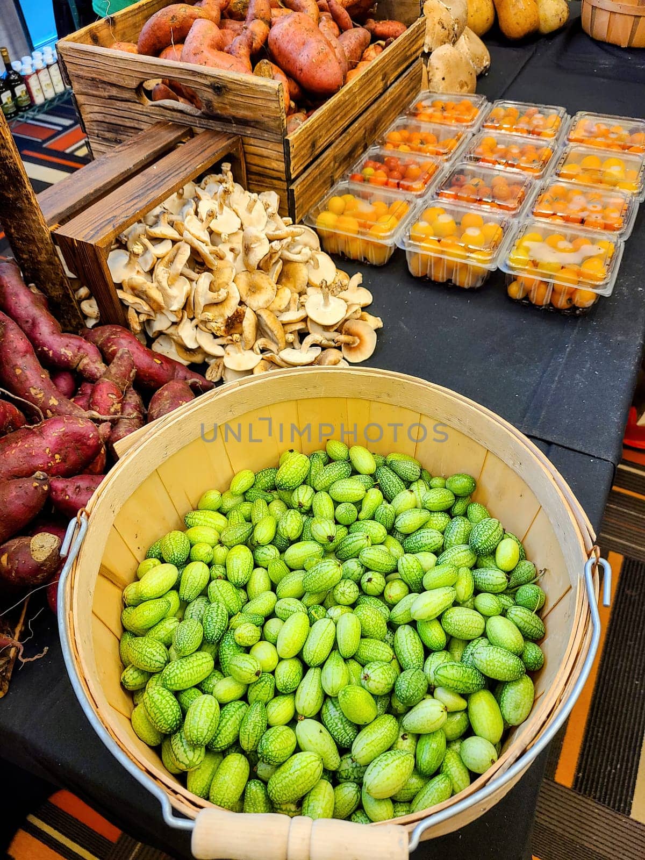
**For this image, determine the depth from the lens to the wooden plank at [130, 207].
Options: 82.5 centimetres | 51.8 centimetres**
82.5 centimetres

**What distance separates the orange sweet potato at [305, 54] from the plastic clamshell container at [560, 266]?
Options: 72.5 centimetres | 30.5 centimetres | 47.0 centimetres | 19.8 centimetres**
47.0 centimetres

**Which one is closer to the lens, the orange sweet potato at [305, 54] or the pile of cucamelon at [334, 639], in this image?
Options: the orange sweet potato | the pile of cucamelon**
the pile of cucamelon

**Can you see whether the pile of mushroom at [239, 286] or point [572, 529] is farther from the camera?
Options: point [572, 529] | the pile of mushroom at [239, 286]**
the pile of mushroom at [239, 286]

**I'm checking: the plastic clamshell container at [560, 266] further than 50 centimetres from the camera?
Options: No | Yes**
Yes

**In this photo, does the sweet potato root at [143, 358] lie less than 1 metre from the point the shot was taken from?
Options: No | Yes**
Yes

